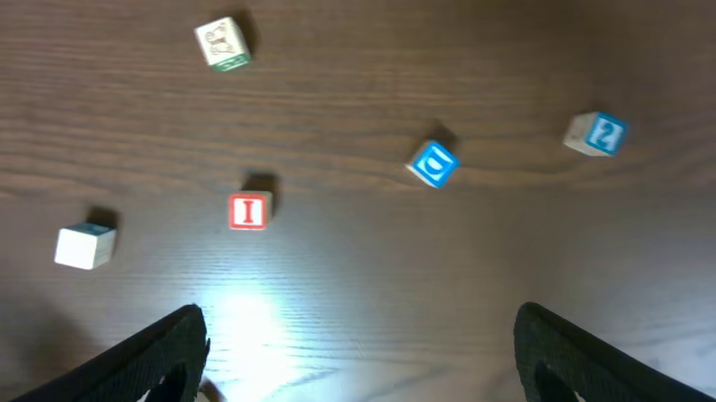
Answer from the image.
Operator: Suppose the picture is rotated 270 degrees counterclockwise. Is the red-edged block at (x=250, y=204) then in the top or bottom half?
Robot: Top
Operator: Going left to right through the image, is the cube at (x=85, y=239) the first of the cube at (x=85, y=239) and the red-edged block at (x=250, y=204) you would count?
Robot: Yes
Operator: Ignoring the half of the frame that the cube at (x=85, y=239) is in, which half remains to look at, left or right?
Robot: Right
